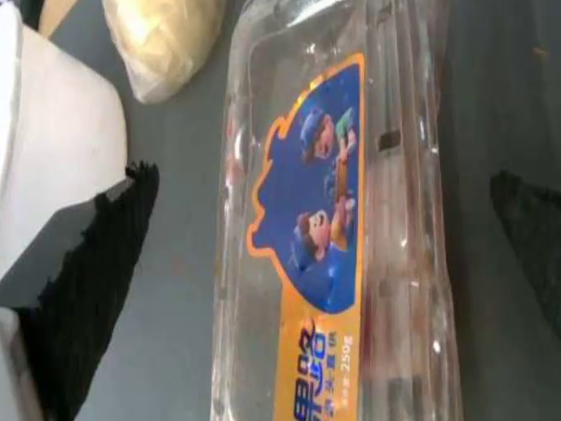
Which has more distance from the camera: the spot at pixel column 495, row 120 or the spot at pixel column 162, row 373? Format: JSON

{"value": "spot at pixel column 162, row 373"}

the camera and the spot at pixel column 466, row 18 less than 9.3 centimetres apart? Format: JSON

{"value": false}

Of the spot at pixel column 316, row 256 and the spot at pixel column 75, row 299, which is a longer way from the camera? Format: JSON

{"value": "spot at pixel column 316, row 256"}

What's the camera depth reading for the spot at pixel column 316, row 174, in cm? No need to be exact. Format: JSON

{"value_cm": 14}

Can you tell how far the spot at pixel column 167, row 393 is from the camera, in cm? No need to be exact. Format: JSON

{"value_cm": 24}

